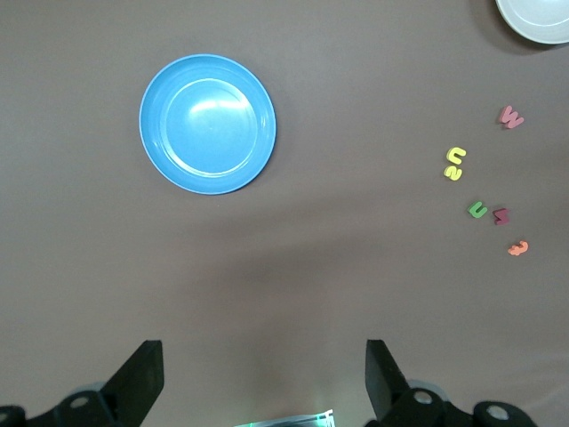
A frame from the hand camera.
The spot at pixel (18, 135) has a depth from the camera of 51 centimeters.
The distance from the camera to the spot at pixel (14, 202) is 54 centimeters.
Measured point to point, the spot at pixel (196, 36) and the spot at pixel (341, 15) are 21 centimeters apart.
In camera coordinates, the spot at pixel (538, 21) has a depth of 50 centimeters.
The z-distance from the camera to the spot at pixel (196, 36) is 49 centimeters.
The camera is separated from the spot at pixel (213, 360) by 62 centimeters.
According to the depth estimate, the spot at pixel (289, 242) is 57 centimeters from the camera.
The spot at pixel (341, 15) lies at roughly 49 centimeters from the camera.
